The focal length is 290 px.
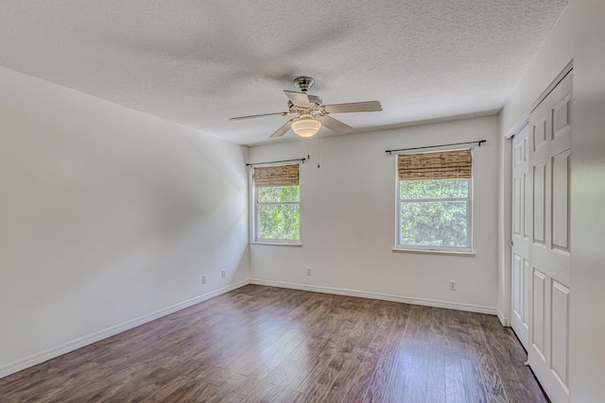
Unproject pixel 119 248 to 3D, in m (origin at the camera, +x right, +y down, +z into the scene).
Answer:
(-2.00, 0.52, 3.14)

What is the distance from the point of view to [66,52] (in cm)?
209

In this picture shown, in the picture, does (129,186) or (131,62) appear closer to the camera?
(131,62)

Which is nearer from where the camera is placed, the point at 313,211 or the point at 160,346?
the point at 160,346

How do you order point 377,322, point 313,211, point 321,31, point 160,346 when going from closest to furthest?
point 321,31
point 160,346
point 377,322
point 313,211

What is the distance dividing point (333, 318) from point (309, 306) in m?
0.53

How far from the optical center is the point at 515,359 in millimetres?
2512

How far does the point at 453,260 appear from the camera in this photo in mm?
3764

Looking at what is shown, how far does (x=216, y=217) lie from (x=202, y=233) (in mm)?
366

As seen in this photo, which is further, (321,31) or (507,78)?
(507,78)

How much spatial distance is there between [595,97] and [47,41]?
10.5 ft

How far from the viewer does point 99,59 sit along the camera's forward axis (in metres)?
2.19

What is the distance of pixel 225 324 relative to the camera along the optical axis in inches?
133

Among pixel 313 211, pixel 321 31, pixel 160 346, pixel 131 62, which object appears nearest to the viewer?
pixel 321 31

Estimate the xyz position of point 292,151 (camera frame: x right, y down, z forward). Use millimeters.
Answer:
(-167, -844, 4855)

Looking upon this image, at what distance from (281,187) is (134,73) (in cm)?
294

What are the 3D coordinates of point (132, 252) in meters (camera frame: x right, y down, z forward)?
(-1.93, 0.58, 3.29)

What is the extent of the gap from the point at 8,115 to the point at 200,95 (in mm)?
1523

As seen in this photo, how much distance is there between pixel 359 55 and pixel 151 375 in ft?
9.86

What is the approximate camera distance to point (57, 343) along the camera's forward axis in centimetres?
263

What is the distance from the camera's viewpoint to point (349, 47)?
2.03 m

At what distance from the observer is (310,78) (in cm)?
248

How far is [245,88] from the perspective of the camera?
8.88ft
